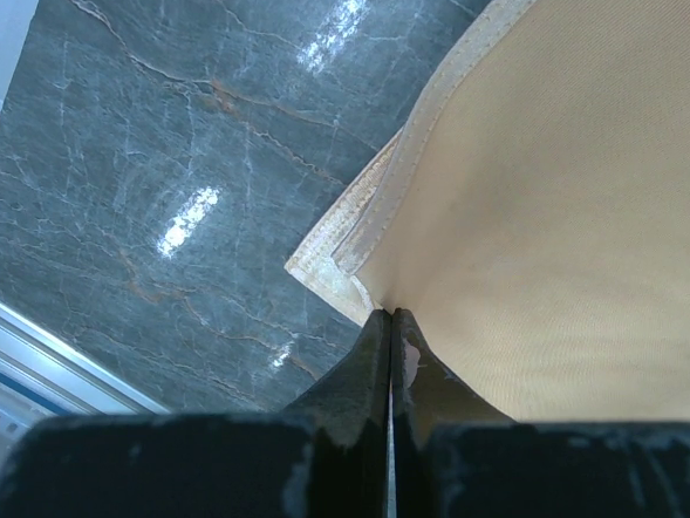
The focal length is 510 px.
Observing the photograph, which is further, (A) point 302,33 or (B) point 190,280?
(B) point 190,280

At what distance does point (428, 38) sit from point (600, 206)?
0.07 metres

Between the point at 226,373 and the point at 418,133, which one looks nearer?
the point at 418,133

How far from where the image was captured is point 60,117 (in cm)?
17.4

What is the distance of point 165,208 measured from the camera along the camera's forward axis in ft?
0.61

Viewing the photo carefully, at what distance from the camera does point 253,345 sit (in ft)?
0.72

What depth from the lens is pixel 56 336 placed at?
0.841 feet

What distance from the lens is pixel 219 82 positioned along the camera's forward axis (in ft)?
0.49

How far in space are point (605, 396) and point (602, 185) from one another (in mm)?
92

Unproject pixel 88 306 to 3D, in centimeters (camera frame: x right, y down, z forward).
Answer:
(-11.2, 2.1, 23.4)

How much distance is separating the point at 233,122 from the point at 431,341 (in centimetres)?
10.1

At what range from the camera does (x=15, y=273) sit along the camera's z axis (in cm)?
23.3

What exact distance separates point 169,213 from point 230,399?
10.5 centimetres

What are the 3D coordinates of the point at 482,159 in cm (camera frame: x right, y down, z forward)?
(3.9, -2.8, 14.0)

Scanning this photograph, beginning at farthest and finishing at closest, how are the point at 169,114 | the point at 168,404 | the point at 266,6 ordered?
the point at 168,404
the point at 169,114
the point at 266,6

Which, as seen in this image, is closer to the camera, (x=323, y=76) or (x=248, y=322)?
(x=323, y=76)

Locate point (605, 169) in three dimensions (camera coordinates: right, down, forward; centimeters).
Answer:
(7.2, -2.5, 13.3)

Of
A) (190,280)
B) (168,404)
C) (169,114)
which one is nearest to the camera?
(169,114)

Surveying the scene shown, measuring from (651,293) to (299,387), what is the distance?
148 millimetres

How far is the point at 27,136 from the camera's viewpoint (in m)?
0.18

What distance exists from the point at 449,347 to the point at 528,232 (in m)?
0.06

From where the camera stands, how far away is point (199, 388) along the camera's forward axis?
0.25 meters

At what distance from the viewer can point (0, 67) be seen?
19.1 centimetres
